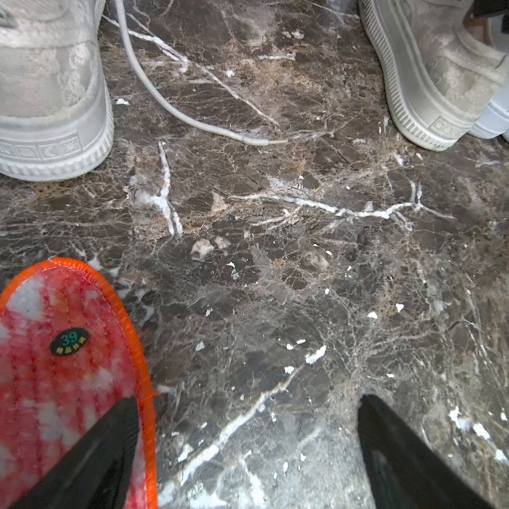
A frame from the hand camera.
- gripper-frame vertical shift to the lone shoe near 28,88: up: 8.9 centimeters
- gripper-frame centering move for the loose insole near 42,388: left: 9.6 centimeters and down: 3.0 centimeters
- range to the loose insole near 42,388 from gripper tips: 10.5 centimeters
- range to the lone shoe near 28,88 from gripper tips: 15.9 centimeters
